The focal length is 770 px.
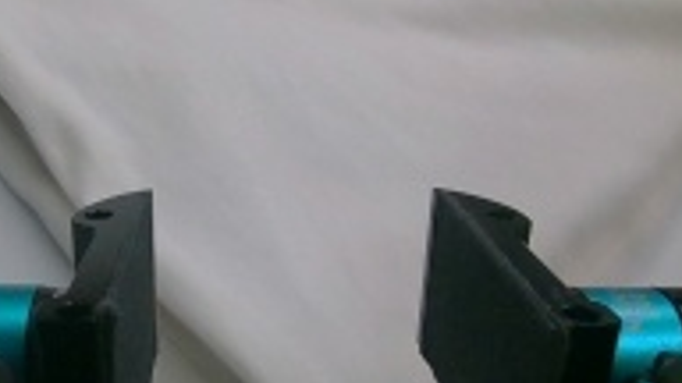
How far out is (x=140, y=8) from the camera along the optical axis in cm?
25.4

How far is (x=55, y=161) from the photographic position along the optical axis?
0.603ft

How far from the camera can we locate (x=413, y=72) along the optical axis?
297 mm

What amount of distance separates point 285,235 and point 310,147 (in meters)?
0.043

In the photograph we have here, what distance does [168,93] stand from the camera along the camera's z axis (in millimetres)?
228

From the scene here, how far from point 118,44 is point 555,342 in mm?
190

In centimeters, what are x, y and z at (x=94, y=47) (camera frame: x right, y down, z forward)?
(-7.5, -4.4, 22.9)

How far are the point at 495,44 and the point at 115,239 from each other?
27.3cm

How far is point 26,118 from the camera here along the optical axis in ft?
0.619

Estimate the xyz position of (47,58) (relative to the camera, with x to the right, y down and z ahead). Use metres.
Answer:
(-0.083, -0.038, 0.212)

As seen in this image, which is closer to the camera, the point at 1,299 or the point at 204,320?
the point at 1,299

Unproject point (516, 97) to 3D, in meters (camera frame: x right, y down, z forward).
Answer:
(0.066, -0.036, 0.316)

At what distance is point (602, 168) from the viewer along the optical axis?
30.1 centimetres

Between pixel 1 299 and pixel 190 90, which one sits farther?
pixel 190 90

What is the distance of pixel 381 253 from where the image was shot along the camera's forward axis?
21.5 centimetres

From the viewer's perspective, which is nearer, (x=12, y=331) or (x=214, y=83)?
(x=12, y=331)

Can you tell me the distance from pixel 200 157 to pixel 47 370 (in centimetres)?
14.1

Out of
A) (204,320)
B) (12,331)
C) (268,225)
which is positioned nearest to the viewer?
(12,331)

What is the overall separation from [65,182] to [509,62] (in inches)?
8.26

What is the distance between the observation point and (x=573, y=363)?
0.257 ft

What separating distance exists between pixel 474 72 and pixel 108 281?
9.96 inches

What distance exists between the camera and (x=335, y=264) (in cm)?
20.4

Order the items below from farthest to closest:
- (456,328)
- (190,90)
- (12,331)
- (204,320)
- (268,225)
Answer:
1. (190,90)
2. (268,225)
3. (204,320)
4. (456,328)
5. (12,331)
